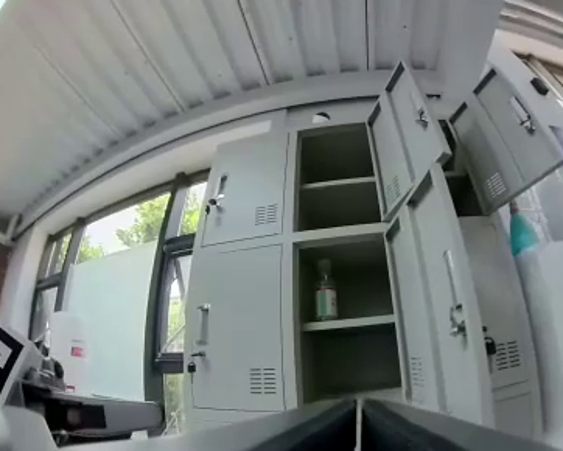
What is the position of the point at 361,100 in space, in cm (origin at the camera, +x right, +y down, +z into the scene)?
(50.9, -91.7, 159.5)

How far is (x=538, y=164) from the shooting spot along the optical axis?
0.34 metres

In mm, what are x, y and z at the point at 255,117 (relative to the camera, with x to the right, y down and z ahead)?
(-210, -787, 1782)

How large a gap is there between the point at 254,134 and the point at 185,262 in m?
1.05

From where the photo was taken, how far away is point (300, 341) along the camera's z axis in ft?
1.73

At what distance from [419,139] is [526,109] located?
1.048ft

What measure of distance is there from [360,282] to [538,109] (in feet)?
6.82

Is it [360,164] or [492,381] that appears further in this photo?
[360,164]

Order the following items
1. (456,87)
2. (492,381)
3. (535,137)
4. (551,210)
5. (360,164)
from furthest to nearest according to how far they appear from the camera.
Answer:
(456,87), (360,164), (551,210), (535,137), (492,381)

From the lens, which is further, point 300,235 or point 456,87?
point 456,87

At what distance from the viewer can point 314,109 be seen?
1668mm

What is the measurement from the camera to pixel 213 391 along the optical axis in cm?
51.2

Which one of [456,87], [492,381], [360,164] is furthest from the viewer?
[456,87]

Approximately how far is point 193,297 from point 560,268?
38.54 inches

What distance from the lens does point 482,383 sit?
6.85 inches

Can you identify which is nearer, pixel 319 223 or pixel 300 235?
pixel 300 235

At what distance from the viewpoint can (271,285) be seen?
1.949 feet

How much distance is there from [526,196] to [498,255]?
1.167ft

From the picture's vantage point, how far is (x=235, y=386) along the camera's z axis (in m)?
0.50

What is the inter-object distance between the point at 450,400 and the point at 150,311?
1798mm

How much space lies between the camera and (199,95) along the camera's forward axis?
188.3 cm

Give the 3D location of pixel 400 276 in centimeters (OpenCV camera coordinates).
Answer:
(26.8, 10.9, 48.0)

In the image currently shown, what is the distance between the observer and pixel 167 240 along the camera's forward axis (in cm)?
183.4
